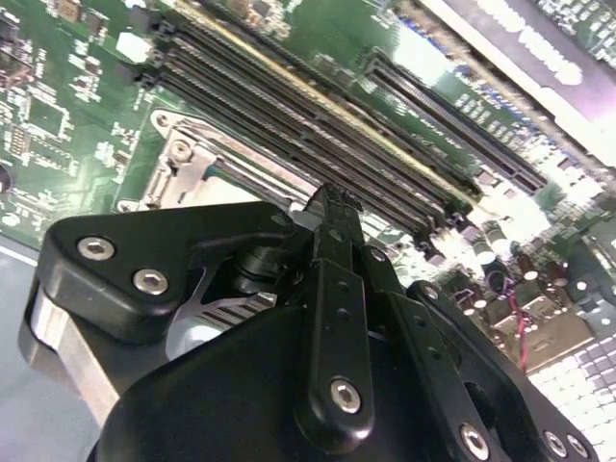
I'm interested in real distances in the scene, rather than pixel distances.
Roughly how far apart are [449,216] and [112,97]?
0.15m

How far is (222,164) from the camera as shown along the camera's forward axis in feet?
0.55

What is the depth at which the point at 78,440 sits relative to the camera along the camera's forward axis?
307mm

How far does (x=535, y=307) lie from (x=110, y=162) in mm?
220

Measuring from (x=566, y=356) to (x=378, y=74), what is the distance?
157 millimetres

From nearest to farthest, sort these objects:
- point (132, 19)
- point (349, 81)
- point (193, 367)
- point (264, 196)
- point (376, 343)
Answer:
point (193, 367) → point (376, 343) → point (132, 19) → point (349, 81) → point (264, 196)

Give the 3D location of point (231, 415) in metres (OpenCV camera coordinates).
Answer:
(-0.011, 0.029, 0.058)

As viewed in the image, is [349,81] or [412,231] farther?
[412,231]

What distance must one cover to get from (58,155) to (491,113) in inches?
7.56

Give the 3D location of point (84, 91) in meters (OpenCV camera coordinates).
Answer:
(-0.093, -0.057, 0.158)

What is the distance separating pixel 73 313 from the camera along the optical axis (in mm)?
69

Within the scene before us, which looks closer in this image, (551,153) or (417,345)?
(417,345)

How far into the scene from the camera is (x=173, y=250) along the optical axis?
0.08 metres

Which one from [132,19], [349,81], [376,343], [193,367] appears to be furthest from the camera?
[349,81]

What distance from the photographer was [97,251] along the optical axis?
0.07m

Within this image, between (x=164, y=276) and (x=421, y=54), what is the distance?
0.394 ft

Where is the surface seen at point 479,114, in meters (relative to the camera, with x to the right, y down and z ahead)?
(0.068, -0.045, 0.150)

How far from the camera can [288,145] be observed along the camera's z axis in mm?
162

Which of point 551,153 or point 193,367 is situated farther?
point 551,153

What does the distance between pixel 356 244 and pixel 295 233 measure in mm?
25

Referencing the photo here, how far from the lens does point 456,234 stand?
0.553 ft

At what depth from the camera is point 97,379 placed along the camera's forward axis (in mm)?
65

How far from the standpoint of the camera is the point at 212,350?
0.222ft
